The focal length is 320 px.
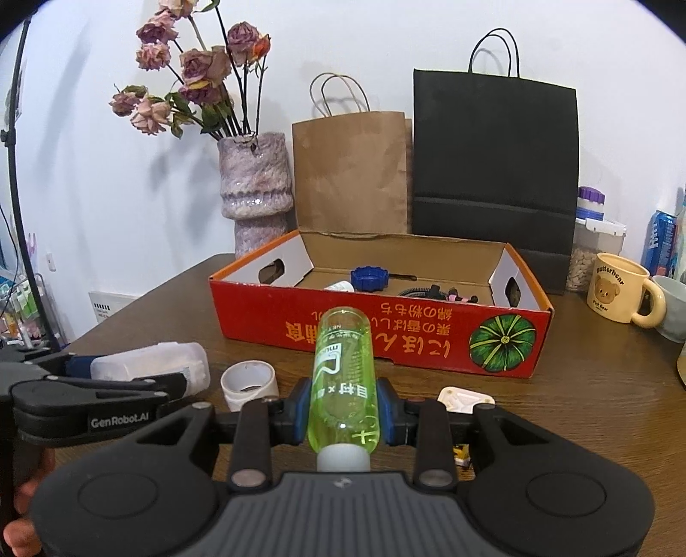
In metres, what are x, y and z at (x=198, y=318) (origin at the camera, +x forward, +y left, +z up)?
(0.390, 0.192, -0.012)

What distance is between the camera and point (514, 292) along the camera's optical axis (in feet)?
1.083

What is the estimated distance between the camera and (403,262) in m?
0.474

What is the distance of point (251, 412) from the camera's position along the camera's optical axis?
0.085m

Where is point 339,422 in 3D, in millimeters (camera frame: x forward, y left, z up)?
(111, 2, -41)

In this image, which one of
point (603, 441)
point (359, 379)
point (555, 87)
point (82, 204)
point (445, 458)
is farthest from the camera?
point (82, 204)

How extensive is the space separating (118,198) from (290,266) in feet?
2.327

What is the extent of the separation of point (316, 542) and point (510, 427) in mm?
63

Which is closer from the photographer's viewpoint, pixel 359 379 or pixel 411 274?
pixel 359 379

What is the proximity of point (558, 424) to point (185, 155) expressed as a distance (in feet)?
2.730

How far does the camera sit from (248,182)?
1.578 ft

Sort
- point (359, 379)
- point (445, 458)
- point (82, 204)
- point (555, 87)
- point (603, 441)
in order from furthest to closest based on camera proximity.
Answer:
1. point (82, 204)
2. point (555, 87)
3. point (603, 441)
4. point (359, 379)
5. point (445, 458)

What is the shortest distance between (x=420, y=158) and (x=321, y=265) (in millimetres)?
231

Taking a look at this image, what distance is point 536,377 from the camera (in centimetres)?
25.6

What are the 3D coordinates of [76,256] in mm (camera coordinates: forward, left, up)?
(908, 1052, 209)

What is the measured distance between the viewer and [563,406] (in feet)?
0.714

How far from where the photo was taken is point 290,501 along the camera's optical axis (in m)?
0.050

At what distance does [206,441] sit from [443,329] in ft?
0.717

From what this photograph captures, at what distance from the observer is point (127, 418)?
122mm

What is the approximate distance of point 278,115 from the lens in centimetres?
53.4

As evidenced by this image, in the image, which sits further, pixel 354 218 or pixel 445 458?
pixel 354 218

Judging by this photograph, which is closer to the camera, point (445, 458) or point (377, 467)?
point (445, 458)

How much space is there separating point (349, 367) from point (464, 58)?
57.0 centimetres
